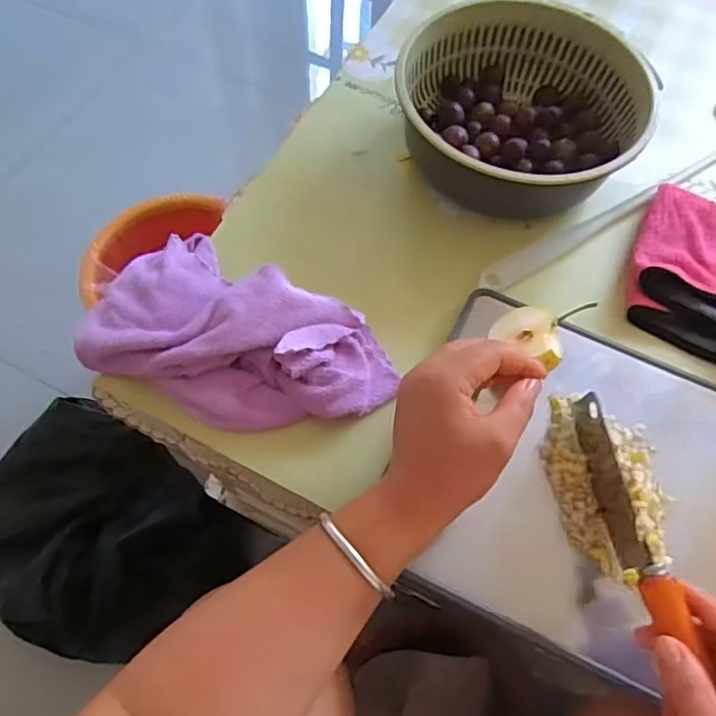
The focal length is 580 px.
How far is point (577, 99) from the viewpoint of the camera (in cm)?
60.1

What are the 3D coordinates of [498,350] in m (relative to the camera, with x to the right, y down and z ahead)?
(0.084, -0.004, 0.351)

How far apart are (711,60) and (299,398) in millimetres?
619

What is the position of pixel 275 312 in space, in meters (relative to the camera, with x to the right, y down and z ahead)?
(-0.064, -0.034, 0.447)

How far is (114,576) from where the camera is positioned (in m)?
0.683

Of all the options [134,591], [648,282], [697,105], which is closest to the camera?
[648,282]

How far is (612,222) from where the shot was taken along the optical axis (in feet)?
1.838

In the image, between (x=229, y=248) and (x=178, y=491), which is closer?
(x=229, y=248)

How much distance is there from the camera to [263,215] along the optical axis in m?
0.542

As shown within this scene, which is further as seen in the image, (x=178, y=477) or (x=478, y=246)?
(x=178, y=477)

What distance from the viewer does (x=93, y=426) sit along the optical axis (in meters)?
0.712

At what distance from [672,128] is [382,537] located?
548mm

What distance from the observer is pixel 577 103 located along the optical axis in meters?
0.603

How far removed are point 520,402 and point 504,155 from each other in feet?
0.999

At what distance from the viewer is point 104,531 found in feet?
2.251

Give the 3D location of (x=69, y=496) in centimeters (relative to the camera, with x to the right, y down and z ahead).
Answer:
(-35.5, 17.0, 69.9)

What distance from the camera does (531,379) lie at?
36.3 centimetres

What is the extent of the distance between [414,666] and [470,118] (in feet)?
1.902

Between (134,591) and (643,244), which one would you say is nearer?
(643,244)

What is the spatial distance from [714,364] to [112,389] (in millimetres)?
497

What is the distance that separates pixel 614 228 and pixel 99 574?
0.677 m

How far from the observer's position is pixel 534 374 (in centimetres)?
36.3

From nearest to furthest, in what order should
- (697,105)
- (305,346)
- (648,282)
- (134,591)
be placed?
(305,346) → (648,282) → (697,105) → (134,591)
